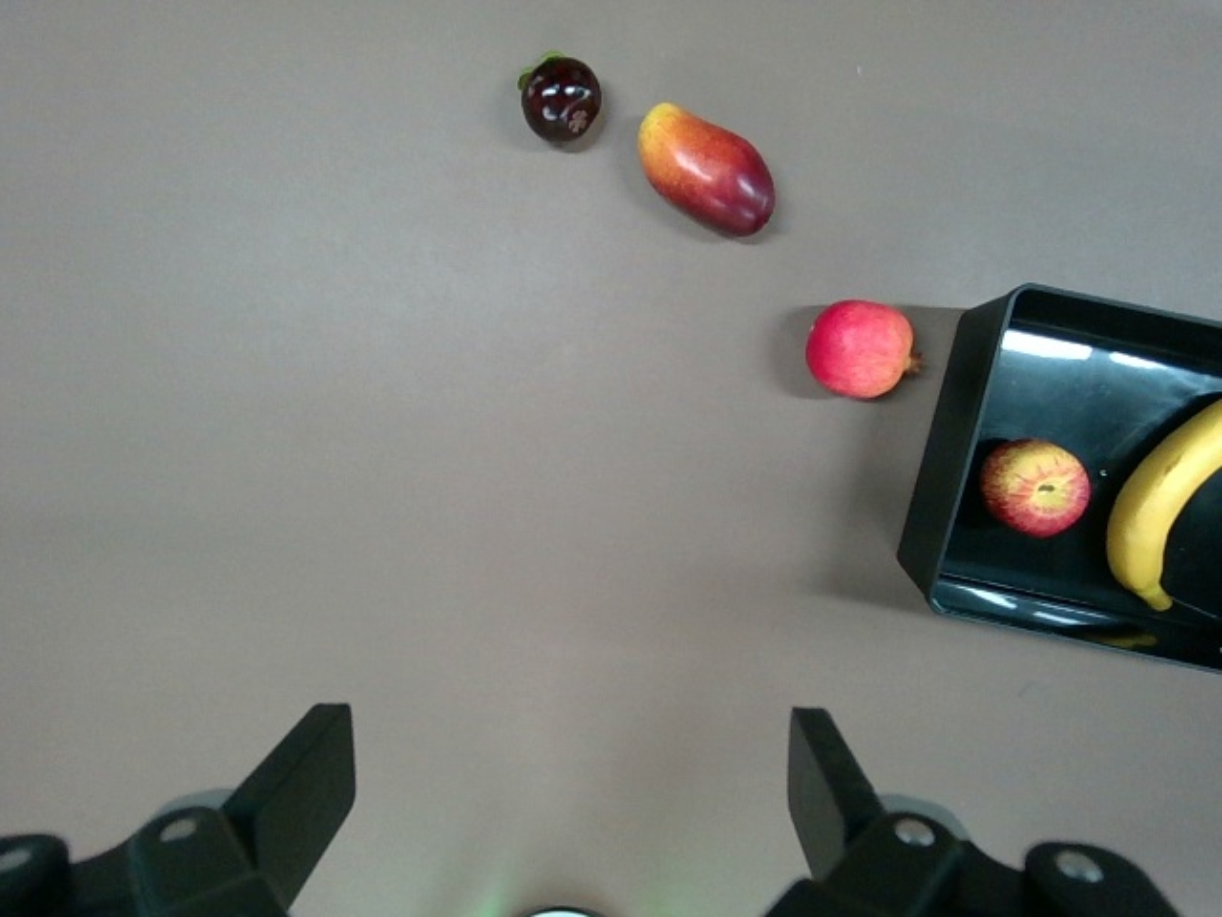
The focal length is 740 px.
<question>If you stood behind the lens, would the banana be on your right compared to the pinkish-red round fruit seen at <860, 344>?</question>
<answer>yes</answer>
<question>If you listed the objects in the order a Hebrew reader scans a line, which comes first, the banana or the pinkish-red round fruit seen at <860, 344>?</question>
<answer>the banana</answer>
<question>Scanning the photo from its left edge to its right, does the centre come after or before the apple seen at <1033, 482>?</question>
<answer>before</answer>
<question>Is the left half of the image free of the apple?</question>
<answer>yes</answer>
